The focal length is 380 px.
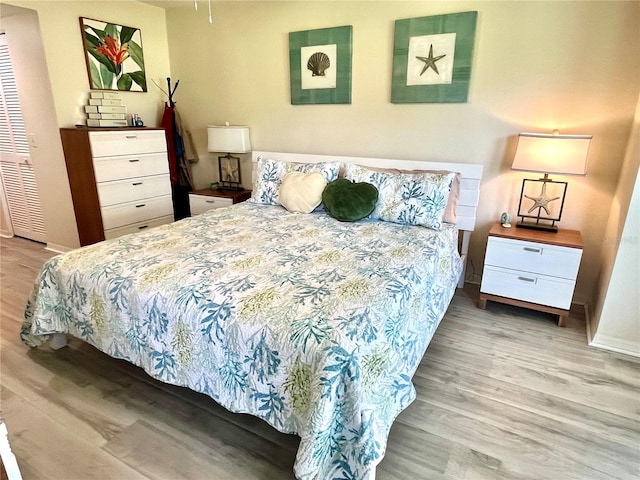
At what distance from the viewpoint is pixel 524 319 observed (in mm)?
2662

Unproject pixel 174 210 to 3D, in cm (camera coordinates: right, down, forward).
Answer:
(-162, -33, 420)

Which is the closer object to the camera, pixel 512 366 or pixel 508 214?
pixel 512 366

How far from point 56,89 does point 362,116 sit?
2.68 metres

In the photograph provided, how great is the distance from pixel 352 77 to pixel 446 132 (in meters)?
0.94

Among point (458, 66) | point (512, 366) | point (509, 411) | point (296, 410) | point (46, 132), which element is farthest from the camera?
point (46, 132)

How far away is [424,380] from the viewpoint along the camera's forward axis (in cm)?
203

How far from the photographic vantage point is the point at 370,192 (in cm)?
269

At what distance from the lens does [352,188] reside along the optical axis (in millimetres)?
2730

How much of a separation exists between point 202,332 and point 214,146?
106 inches

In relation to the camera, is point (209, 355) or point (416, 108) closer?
point (209, 355)

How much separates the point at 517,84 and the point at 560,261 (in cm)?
129

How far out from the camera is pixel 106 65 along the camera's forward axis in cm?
361

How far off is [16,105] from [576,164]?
15.9 feet

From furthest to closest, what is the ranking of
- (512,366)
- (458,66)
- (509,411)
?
(458,66) > (512,366) > (509,411)

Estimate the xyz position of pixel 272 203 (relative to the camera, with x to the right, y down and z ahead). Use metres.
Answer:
(-0.40, -0.31, 3.18)

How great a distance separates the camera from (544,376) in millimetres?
2068

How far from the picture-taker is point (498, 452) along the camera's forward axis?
159 cm

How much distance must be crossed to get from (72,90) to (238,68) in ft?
4.95

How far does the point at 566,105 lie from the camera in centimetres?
260

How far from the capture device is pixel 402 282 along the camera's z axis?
173cm

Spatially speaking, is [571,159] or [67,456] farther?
[571,159]

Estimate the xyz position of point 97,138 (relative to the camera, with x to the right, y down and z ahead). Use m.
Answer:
(-1.93, -0.88, 3.28)
